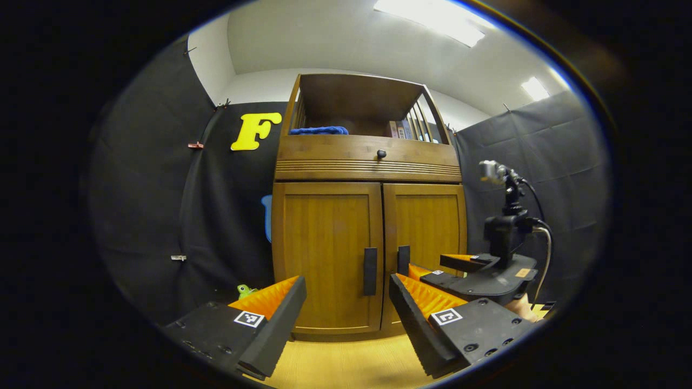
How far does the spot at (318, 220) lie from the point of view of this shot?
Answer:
43.2 cm.
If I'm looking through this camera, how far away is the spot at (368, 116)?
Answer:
93.9 cm.
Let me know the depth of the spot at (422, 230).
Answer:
45.6 cm.
